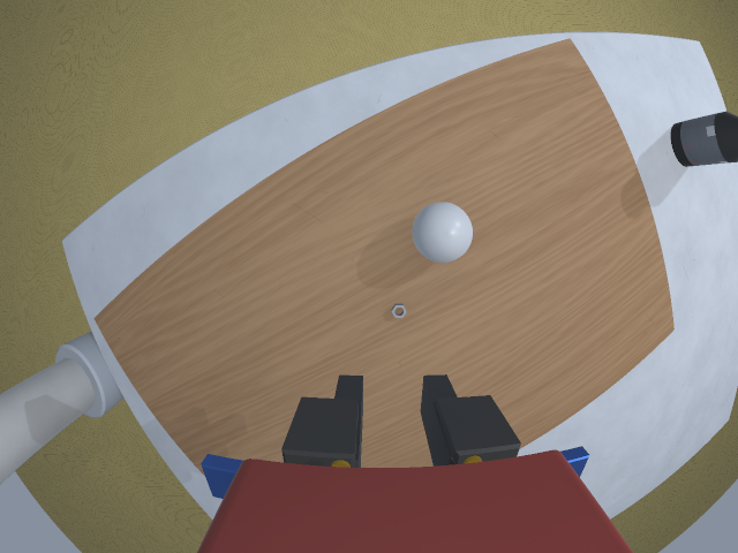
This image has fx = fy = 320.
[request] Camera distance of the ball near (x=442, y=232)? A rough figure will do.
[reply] about 18 cm
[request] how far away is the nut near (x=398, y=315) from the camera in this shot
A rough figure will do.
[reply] about 23 cm
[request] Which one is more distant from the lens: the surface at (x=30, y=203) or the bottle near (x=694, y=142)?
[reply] the surface at (x=30, y=203)
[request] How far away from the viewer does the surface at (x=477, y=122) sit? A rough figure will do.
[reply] about 21 cm
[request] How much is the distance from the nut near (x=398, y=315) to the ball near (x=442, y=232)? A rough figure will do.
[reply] about 7 cm
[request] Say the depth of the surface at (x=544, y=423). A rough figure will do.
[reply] about 25 cm
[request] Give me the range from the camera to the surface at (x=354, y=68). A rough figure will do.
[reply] about 91 cm
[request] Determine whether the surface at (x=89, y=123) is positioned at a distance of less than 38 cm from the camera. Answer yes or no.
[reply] no
